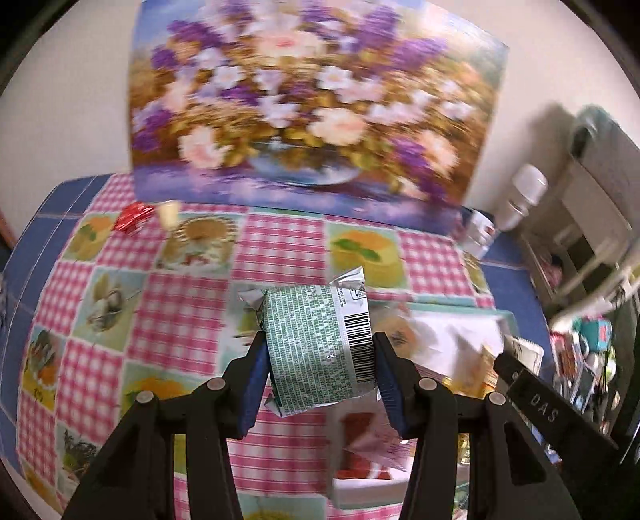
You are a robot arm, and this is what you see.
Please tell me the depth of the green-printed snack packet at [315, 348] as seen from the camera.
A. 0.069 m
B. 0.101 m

B

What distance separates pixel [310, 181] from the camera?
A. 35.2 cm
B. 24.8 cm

A

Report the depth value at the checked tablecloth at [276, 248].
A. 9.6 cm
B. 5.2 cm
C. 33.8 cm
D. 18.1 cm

C

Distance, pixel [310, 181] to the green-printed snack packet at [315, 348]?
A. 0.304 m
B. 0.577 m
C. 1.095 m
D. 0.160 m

A

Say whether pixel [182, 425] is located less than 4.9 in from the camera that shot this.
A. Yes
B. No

A

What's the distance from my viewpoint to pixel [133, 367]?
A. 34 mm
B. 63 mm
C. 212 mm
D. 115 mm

C

